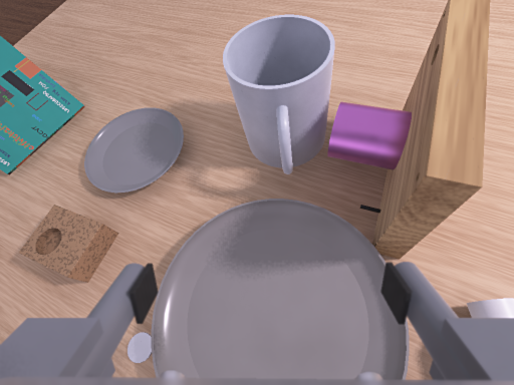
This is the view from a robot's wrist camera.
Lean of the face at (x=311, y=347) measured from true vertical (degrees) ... 90 deg
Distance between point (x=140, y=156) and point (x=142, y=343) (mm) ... 222 mm
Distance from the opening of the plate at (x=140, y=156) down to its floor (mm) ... 12 mm
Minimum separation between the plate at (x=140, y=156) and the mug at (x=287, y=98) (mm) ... 81 mm
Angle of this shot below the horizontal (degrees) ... 61 deg
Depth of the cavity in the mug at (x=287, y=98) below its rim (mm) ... 118 mm
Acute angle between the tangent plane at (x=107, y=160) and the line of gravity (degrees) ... 89 deg
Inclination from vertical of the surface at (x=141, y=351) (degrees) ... 90 deg
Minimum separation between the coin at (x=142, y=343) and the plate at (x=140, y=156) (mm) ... 154 mm
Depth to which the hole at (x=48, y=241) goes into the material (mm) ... 10 mm
